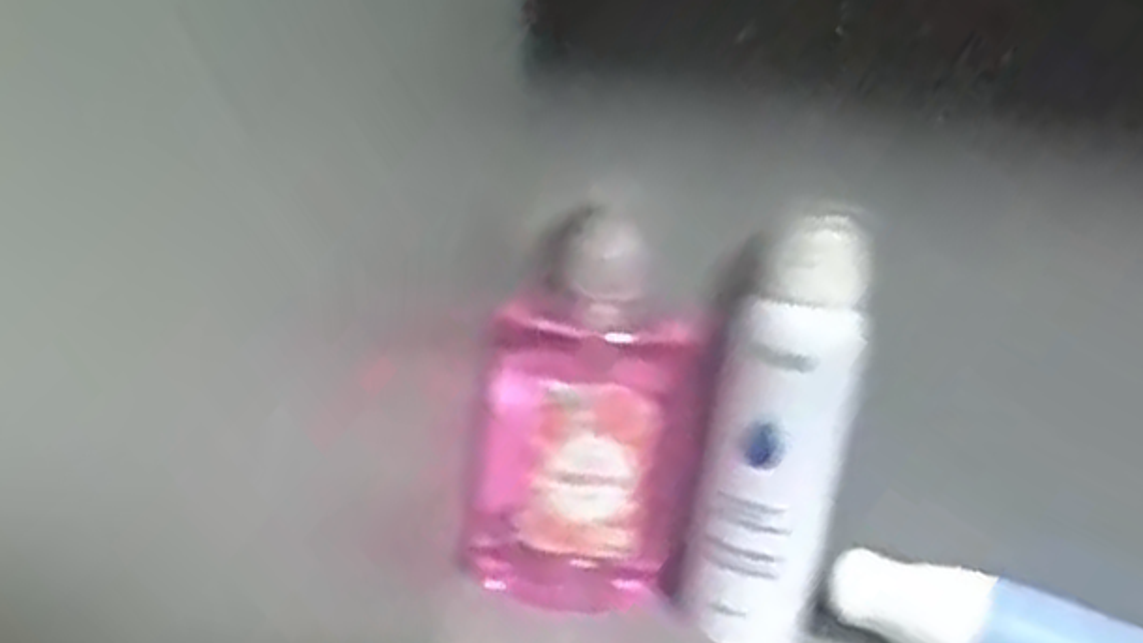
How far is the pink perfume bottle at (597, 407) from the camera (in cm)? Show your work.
Endpoints: (618, 212), (559, 610)
True span ≈ 14.5 cm
Apparent span = √((618 - 559)² + (610 - 212)²) = 402 px
Focal length ≈ 1400 px
Depth = focal length × true span / apparent span = 1400 × 14.5 / 402 = 50.5 cm
